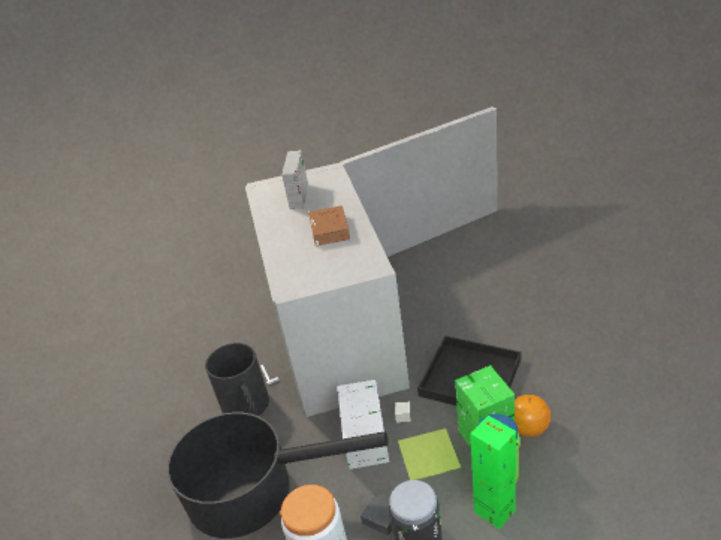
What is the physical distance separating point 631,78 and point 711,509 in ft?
4.909

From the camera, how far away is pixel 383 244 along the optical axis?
1560mm

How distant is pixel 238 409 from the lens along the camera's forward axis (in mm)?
1238

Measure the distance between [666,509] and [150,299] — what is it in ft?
3.607

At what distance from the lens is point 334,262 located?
3.796ft

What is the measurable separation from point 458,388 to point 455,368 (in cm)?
18.8

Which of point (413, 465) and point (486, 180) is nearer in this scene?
point (413, 465)

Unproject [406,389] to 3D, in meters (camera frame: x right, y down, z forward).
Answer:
(0.081, 0.213, 1.267)

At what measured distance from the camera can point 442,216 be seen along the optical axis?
159.8cm

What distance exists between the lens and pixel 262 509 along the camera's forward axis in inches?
41.86

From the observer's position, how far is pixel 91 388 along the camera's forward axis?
4.522ft

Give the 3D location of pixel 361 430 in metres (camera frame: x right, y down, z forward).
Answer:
(0.001, 0.251, 1.117)

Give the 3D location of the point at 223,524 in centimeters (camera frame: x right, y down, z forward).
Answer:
(-20.1, 37.5, 105.1)

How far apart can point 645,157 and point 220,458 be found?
1.263 metres

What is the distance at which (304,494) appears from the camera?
3.261 ft

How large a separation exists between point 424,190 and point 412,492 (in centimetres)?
76.6

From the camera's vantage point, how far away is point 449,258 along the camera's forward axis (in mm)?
1556

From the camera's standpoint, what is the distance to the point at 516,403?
113.4cm

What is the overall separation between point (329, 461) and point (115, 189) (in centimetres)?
115.7

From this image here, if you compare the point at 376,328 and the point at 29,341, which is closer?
the point at 376,328
